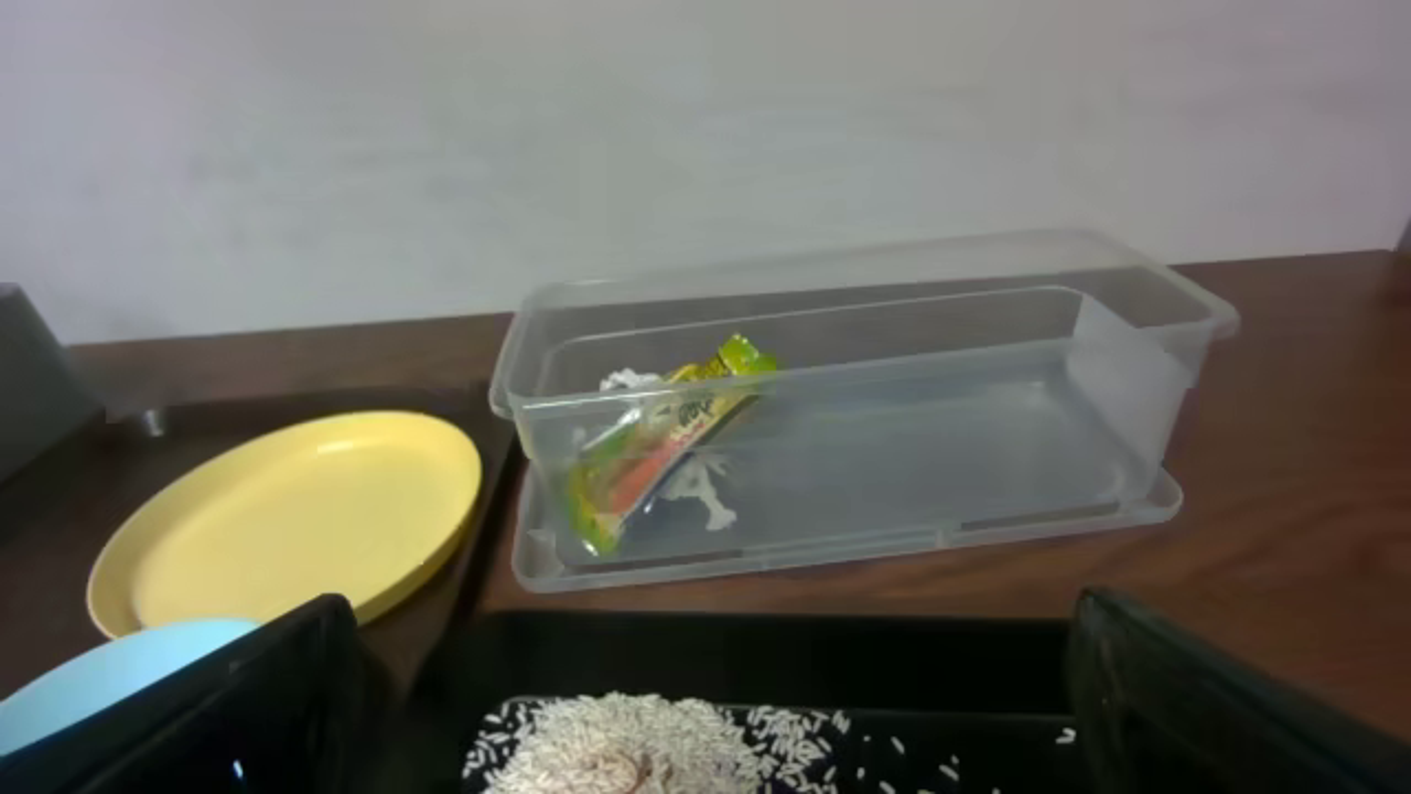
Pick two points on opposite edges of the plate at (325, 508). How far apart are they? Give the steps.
Actual span ≈ 18.2 cm
Opposite edges: (117, 532), (467, 510)
Apparent span = √((467 − 117)² + (532 − 510)²) = 351 px
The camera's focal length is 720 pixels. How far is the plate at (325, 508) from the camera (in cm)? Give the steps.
Depth = focal length × actual span ÷ apparent span = 720 × 18.2 ÷ 351 = 37.3 cm
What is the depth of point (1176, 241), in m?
0.58
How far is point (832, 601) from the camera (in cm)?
31.5
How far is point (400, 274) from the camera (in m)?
0.61
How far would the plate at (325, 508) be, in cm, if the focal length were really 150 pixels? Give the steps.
Depth = focal length × actual span ÷ apparent span = 150 × 18.2 ÷ 351 = 7.8 cm
